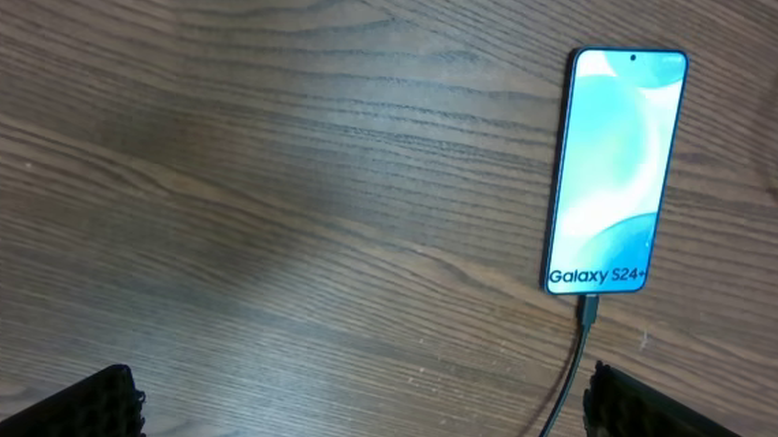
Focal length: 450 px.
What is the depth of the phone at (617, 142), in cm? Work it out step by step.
True span ≈ 15.6 cm
Endpoints: (595, 292), (631, 49)
Span in the image = √((631 - 595)² + (292 - 49)²) = 246 px
Distance from the camera = focal length · true span / span in the image = 450 · 15.6 / 246 = 28.5 cm
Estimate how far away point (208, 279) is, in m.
0.275
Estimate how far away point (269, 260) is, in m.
0.277
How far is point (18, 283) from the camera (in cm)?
26.1
